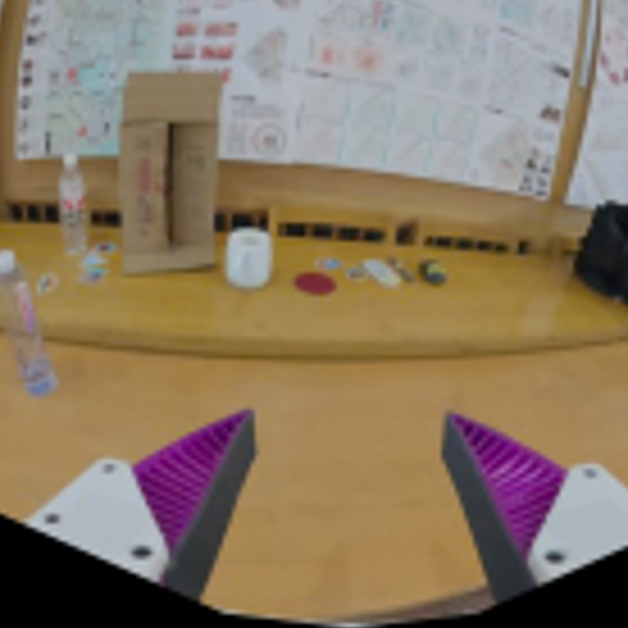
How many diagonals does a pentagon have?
A pentagon has five diagonals.
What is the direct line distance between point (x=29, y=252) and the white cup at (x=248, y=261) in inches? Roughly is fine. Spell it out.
twenty-three inches
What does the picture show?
A gripper with purple ribbed fingers faces a wooden surface holding a mug, plastic bottles, a cardboard box and small items, with printed posters on the wall behind.
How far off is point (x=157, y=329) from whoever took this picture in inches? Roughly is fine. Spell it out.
twenty-five inches
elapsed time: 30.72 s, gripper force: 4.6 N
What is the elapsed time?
The elapsed time is 30.72 s.
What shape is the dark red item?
The dark red item is flat and round, like a disc.
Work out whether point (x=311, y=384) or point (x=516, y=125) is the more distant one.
point (x=516, y=125)
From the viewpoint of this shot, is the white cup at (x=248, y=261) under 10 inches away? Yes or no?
no
